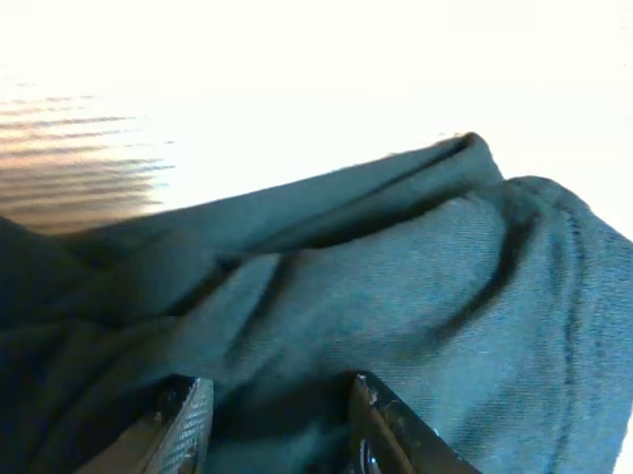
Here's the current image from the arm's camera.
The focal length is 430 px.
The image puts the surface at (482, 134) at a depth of 0.168 m.
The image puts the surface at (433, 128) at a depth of 0.161 m.
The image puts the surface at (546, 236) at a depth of 0.134 m.
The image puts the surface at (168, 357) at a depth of 0.099 m.
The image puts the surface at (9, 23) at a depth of 0.112 m.
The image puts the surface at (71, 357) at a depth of 0.096 m.
